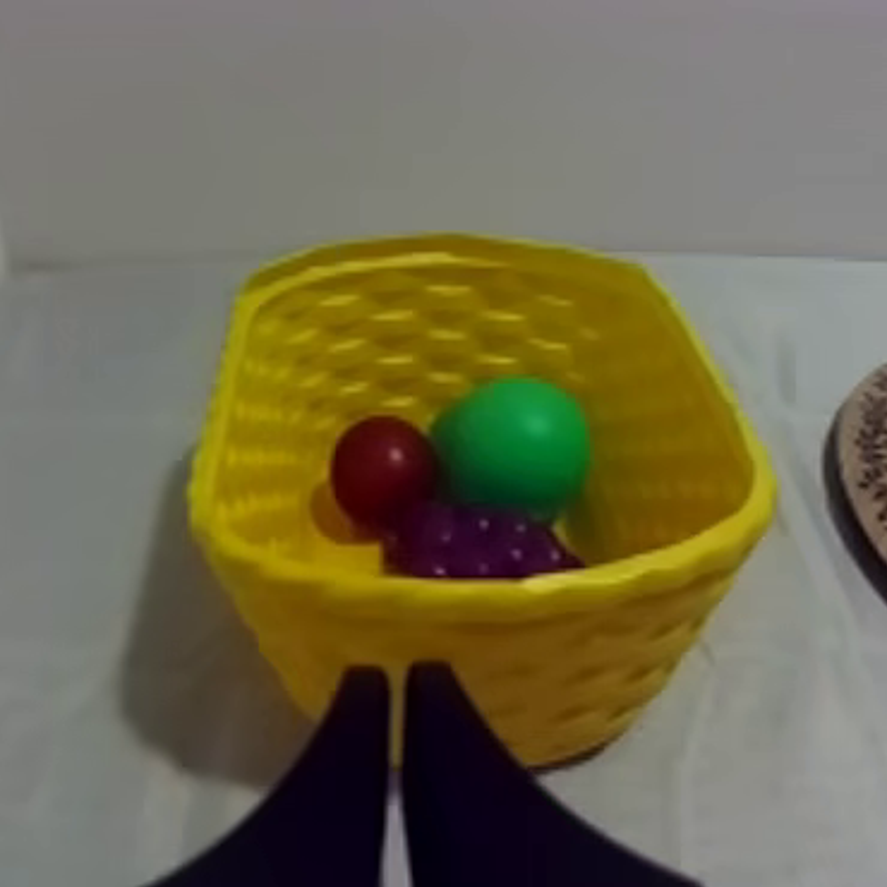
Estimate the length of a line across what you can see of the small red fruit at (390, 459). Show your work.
Physical span: about 4.8 cm
Edges: (338, 504), (421, 434)
Apparent span = sqrt((421 - 338)^2 + (504 - 434)^2) = 109 px
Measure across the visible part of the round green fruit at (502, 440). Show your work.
Physical span: about 7.1 cm
Edges: (435, 424), (589, 462)
Apparent span = sqrt((589 - 435)^2 + (462 - 424)^2) = 159 px
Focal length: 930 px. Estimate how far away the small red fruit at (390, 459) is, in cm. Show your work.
Distance from the camera = focal length * physical span / apparent span = 930 * 4.8 / 109 = 41.0 cm
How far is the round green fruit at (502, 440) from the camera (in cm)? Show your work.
Distance from the camera = focal length * physical span / apparent span = 930 * 7.1 / 159 = 41.5 cm
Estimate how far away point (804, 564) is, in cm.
40.1
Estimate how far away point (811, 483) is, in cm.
45.0
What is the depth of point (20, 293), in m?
0.695
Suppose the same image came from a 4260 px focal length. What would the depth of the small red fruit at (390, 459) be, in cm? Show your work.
Distance from the camera = focal length * physical span / apparent span = 4260 * 4.8 / 109 = 187.6 cm
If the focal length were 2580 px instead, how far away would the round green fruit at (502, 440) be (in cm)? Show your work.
Distance from the camera = focal length * physical span / apparent span = 2580 * 7.1 / 159 = 115.2 cm
